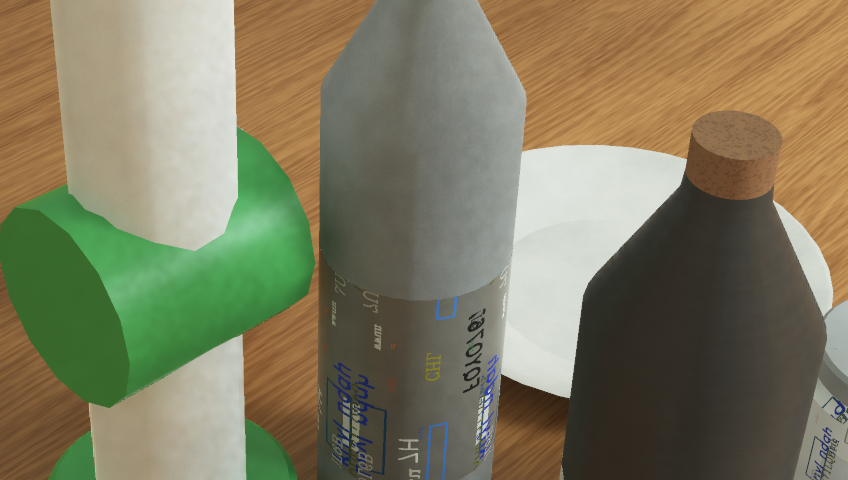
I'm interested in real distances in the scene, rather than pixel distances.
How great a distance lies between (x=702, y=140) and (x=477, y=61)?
154mm

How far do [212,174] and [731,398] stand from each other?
227mm

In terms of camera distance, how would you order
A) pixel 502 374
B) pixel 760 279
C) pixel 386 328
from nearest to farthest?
pixel 760 279 < pixel 386 328 < pixel 502 374

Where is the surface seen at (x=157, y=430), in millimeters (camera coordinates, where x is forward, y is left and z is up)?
(744, 116, -83)

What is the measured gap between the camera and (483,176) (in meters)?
0.710

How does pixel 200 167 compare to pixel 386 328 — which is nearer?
pixel 200 167

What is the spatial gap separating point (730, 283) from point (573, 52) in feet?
2.176

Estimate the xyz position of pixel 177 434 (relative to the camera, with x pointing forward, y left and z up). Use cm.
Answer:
(74.6, 10.8, -8.5)

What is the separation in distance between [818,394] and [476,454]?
0.163m

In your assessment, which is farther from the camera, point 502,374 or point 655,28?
point 655,28

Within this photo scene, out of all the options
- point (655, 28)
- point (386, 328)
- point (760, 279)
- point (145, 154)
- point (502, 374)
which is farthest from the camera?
point (655, 28)

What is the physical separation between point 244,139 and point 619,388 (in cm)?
21.8

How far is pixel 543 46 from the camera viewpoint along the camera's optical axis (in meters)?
1.225

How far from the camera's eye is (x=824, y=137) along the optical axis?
1145 mm

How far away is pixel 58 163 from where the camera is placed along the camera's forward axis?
42.55 inches

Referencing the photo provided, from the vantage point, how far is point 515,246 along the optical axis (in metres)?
1.025

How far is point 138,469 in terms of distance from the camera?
29.91 inches

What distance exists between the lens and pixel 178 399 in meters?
0.734

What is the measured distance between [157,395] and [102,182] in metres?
0.110

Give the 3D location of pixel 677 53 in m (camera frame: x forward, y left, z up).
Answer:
(1.225, -0.182, 0.134)

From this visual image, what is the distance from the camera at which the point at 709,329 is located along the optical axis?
22.69 inches

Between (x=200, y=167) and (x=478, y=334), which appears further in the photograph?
(x=478, y=334)

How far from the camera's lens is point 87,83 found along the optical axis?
644 millimetres
